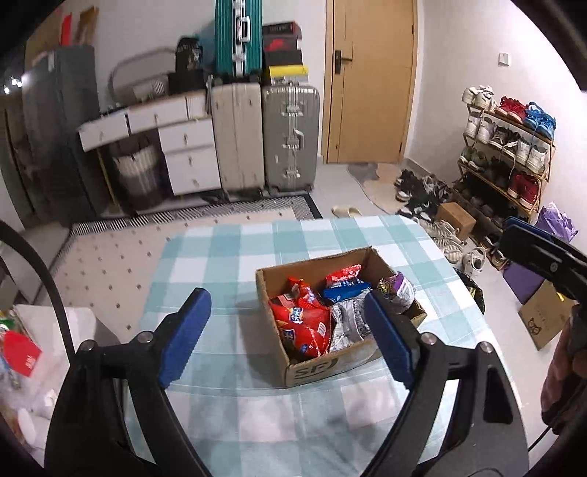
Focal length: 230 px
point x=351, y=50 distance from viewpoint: 160.7cm.
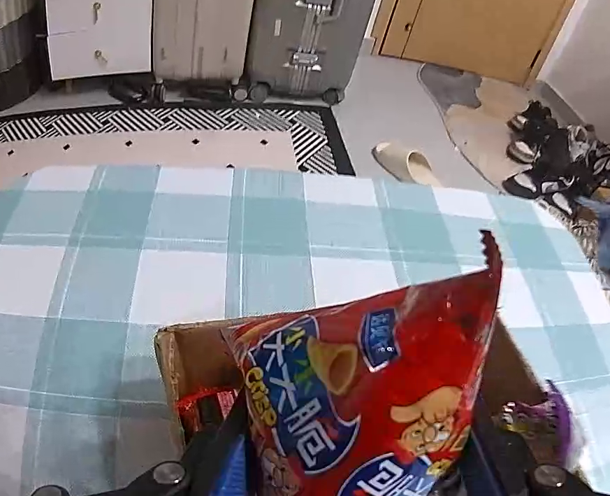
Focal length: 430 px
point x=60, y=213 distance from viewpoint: 44.2cm.
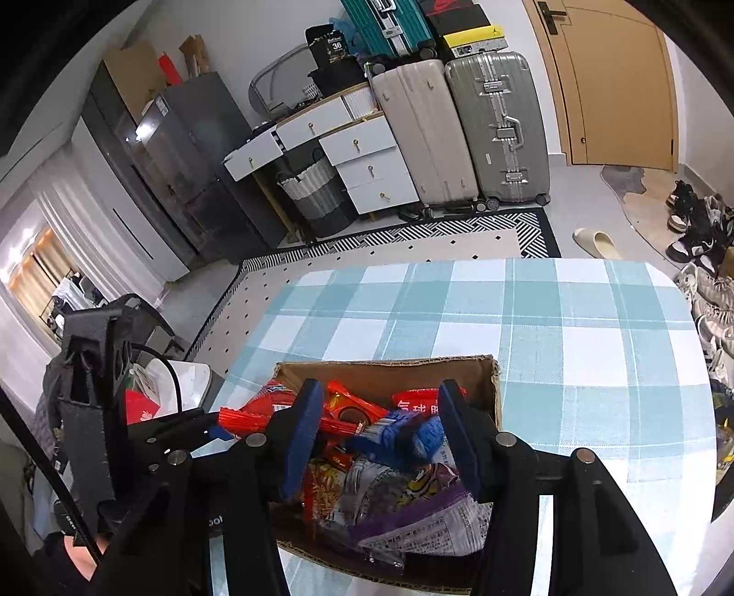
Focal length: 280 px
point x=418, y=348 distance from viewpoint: 36.8cm.
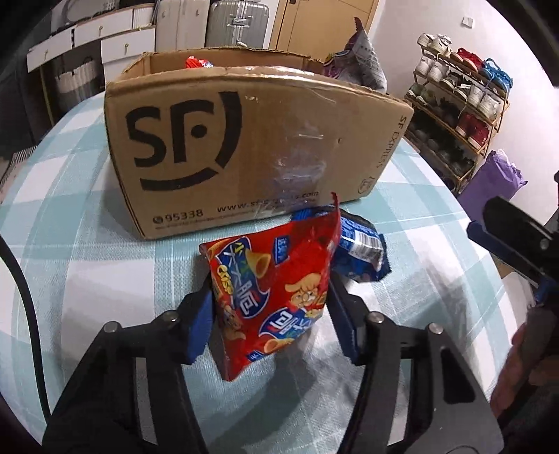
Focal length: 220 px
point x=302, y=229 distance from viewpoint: 9.3cm.
